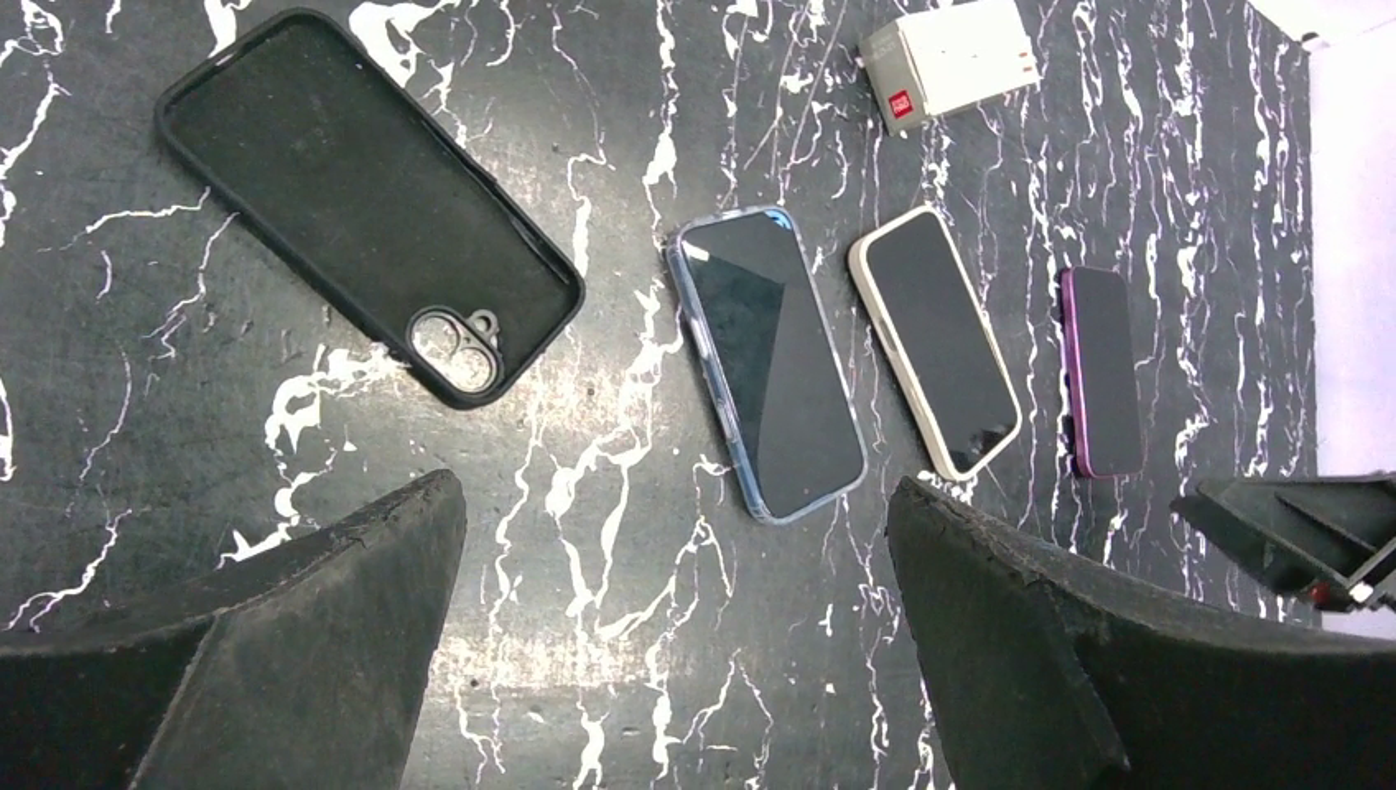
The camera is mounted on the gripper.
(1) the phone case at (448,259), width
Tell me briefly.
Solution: About 3 in, judging by the image.
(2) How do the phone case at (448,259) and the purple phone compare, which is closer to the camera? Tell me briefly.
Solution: Going with the phone case.
